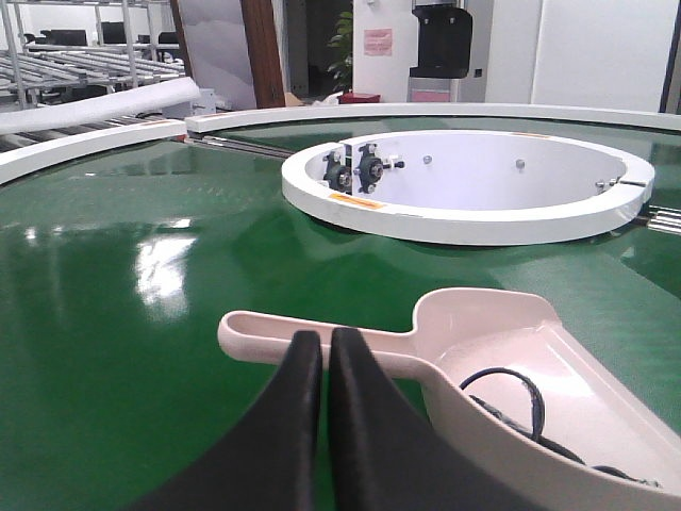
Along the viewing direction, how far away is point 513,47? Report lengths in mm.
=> roughly 3537 mm
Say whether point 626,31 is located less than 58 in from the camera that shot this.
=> no
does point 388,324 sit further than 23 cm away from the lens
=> yes
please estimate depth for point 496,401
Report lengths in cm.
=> roughly 37.3 cm
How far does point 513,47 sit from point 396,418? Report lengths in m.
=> roughly 3.885 m
